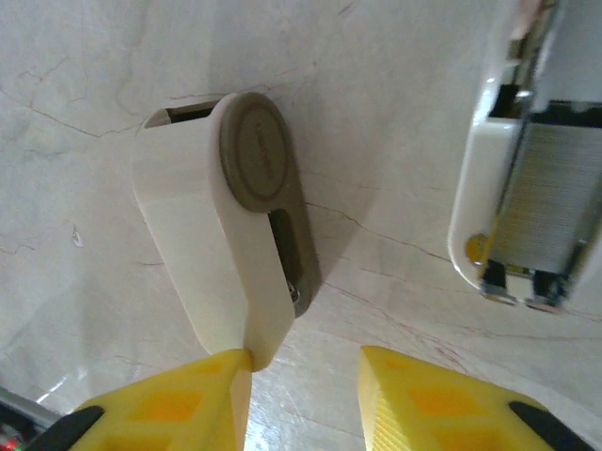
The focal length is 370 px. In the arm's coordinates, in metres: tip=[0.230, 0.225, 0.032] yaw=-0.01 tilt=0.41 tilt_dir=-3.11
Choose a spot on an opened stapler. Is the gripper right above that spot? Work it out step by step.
Opened stapler: pixel (235, 235)
Where the gripper would land: (333, 309)
Gap right in the image: about -0.011 m
Gap up in the image: about 0.038 m
Image right, in the arm's axes = (cos(yaw), sin(yaw)) = (cos(-0.01), sin(-0.01)) = (1.000, -0.010)
Image up, in the arm's axes = (-sin(yaw), cos(yaw)) = (0.010, 1.000)
Move = gap right * image right + gap up * image up = -0.011 * (1.000, -0.010) + 0.038 * (0.010, 1.000) = (-0.011, 0.038) m
New position = tip + move = (0.230, 0.225) + (-0.011, 0.038) = (0.219, 0.263) m
Distance to move = sqrt((-0.011)^2 + 0.038^2) = 0.040 m
Lined up (within 0.02 m)? 0.040 >= 0.02, so no
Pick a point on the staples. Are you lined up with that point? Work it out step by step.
Staples: pixel (546, 197)
Where the gripper would land: (333, 309)
Gap right in the image: about 0.040 m
Gap up in the image: about 0.050 m
Image right, in the arm's axes = (cos(yaw), sin(yaw)) = (cos(-0.01), sin(-0.01)) = (1.000, -0.010)
Image up, in the arm's axes = (-sin(yaw), cos(yaw)) = (0.010, 1.000)
Move = gap right * image right + gap up * image up = 0.040 * (1.000, -0.010) + 0.050 * (0.010, 1.000) = (0.041, 0.050) m
New position = tip + move = (0.230, 0.225) + (0.041, 0.050) = (0.271, 0.275) m
Distance to move = sqrt(0.041^2 + 0.050^2) = 0.065 m
Lined up (within 0.02 m)? 0.065 >= 0.02, so no
